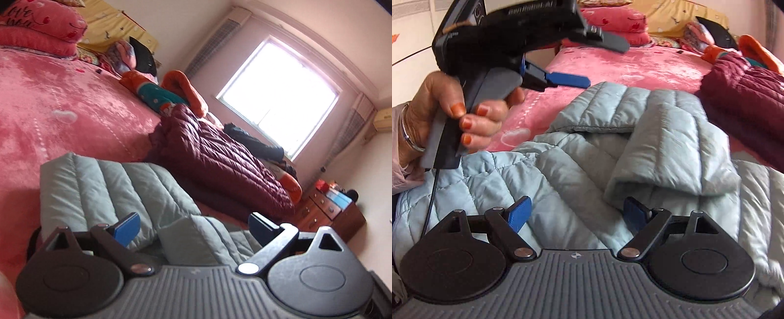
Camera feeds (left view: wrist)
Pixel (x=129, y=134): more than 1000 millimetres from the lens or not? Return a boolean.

false

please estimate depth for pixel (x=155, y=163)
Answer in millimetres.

415 millimetres

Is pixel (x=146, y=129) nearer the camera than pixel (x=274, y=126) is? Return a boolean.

true

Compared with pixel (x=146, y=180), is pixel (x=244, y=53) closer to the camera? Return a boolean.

false

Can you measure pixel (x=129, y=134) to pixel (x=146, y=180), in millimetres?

327 millimetres

